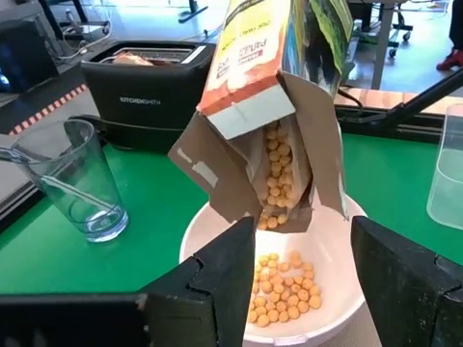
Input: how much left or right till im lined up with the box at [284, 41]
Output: It comes to 0.006m left.
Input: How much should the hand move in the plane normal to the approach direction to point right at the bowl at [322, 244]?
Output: It's 0.043m right and 0.137m down in the gripper's frame.
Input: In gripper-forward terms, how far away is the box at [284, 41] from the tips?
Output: 0.065m in the pointing direction.
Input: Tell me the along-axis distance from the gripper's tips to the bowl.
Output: 0.210m more.
